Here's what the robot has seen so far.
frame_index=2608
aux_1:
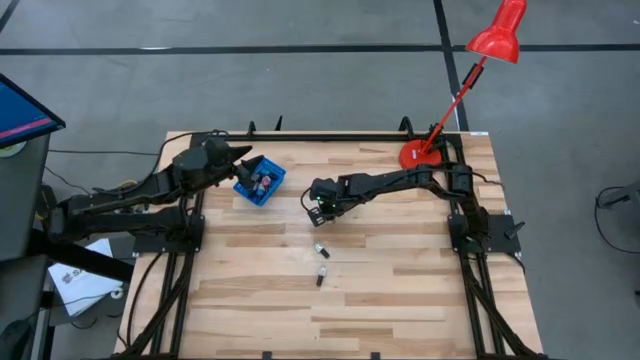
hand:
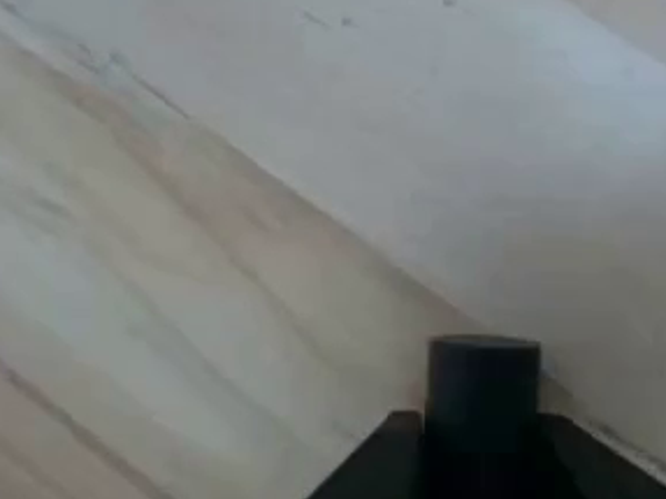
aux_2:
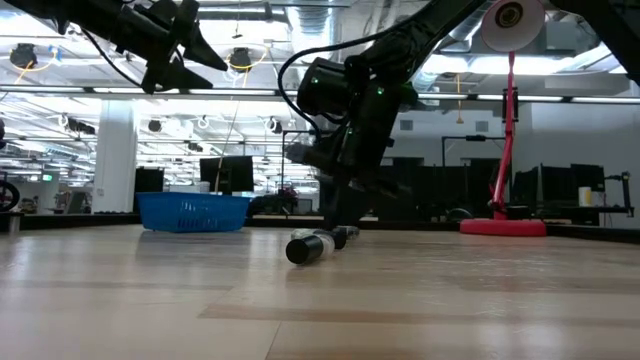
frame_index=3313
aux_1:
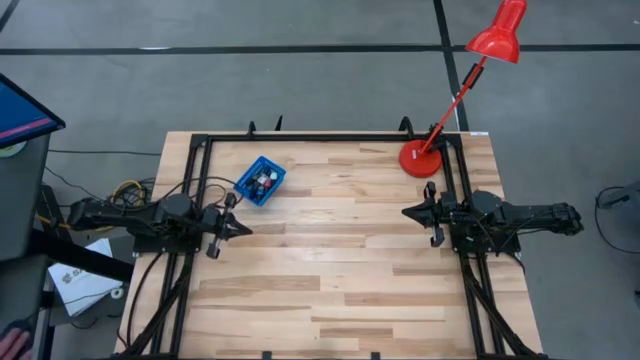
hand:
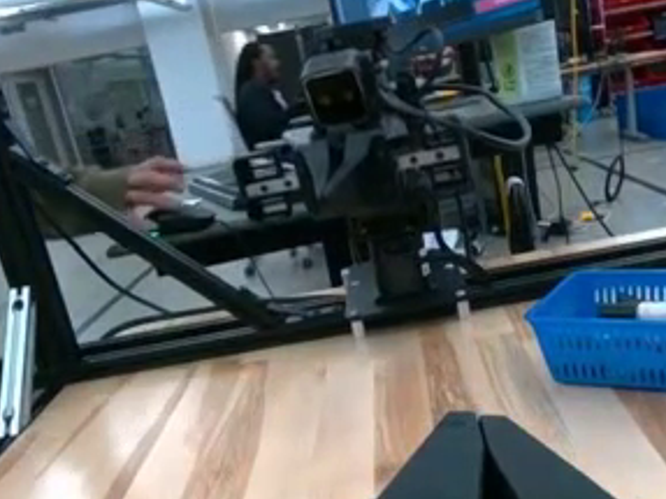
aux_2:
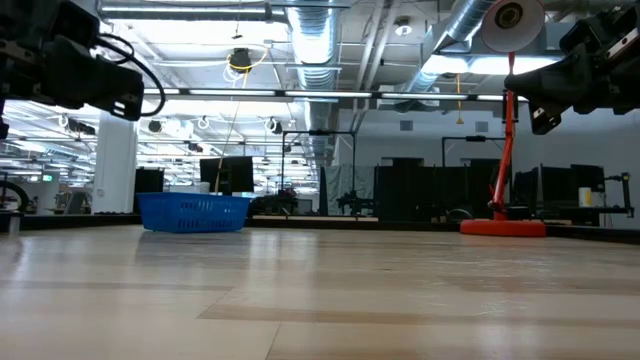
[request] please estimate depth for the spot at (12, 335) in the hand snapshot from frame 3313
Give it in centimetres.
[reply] Around 74.2 centimetres.
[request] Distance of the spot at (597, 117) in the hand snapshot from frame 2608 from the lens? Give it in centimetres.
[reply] 9.2 centimetres from the camera.
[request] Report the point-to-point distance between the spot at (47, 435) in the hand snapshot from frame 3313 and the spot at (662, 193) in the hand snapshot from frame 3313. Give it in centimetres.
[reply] They're about 450.3 centimetres apart.
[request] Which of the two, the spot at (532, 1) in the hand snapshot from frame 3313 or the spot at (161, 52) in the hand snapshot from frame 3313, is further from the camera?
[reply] The spot at (161, 52) in the hand snapshot from frame 3313 is farther.
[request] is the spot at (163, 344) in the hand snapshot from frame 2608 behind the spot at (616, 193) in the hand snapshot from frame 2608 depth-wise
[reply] yes
